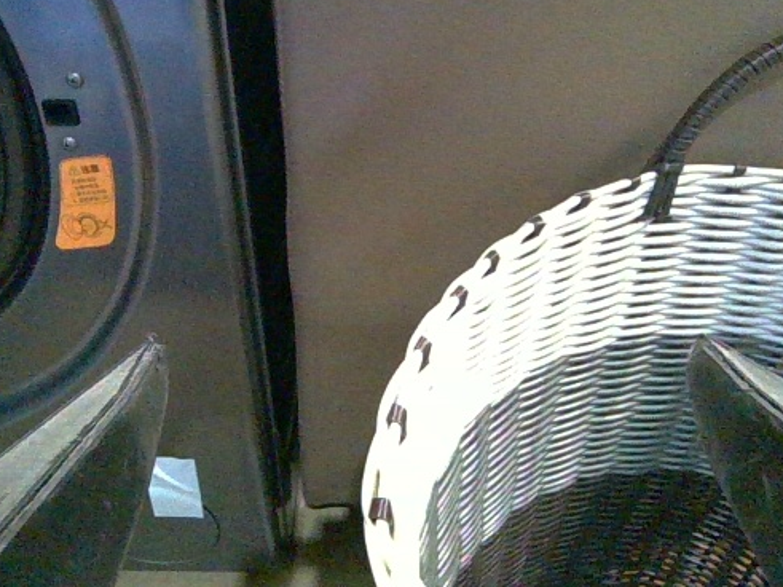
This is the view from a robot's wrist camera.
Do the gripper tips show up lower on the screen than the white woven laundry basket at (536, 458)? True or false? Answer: False
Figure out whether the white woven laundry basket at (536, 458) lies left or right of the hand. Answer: right
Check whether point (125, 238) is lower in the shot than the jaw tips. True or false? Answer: False
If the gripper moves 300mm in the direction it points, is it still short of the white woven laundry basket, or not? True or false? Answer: False
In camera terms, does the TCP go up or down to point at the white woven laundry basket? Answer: down
